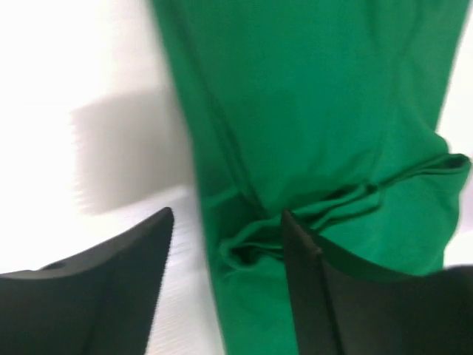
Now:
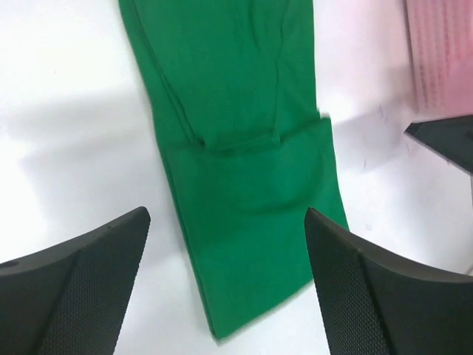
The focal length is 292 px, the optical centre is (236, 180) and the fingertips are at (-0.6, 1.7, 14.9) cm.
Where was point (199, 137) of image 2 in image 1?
[256, 192]
